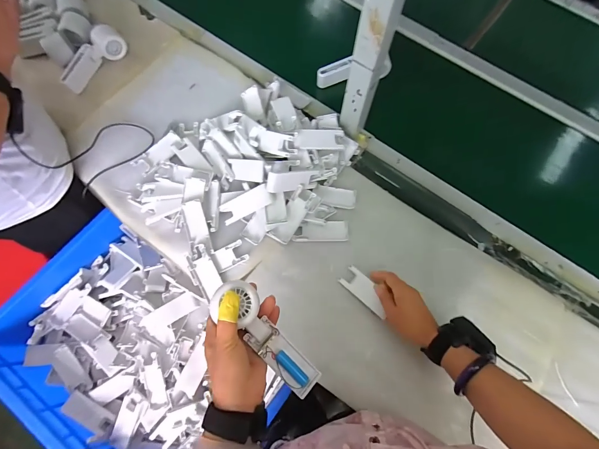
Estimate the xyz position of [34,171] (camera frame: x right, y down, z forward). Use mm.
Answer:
(-460, -92, 539)

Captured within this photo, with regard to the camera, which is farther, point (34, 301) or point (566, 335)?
point (34, 301)

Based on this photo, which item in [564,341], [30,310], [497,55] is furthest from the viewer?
[497,55]

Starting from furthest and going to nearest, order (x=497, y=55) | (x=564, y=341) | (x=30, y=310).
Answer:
(x=497, y=55) > (x=30, y=310) > (x=564, y=341)

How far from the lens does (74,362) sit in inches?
24.59

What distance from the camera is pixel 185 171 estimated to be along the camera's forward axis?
60.0cm

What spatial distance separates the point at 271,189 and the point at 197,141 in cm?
21.4

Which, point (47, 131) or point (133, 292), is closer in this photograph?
point (47, 131)

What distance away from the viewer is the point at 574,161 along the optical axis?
0.79 metres

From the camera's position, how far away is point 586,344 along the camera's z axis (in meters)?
0.53

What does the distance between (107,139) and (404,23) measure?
0.75 meters

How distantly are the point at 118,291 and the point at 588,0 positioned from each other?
132.7 cm

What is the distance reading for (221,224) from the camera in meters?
0.57

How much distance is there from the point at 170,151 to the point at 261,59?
0.44 m

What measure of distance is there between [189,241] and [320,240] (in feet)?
0.78

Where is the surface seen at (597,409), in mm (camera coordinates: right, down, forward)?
(482, 300, 503)

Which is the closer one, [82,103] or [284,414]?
[284,414]

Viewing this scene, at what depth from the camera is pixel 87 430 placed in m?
0.57

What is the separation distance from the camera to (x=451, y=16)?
0.79 m

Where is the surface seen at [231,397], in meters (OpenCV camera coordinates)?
(-0.072, 0.183, 0.328)

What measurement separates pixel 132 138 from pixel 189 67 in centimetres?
22.2

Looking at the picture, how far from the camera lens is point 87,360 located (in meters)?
0.64

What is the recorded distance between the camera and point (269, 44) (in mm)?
865
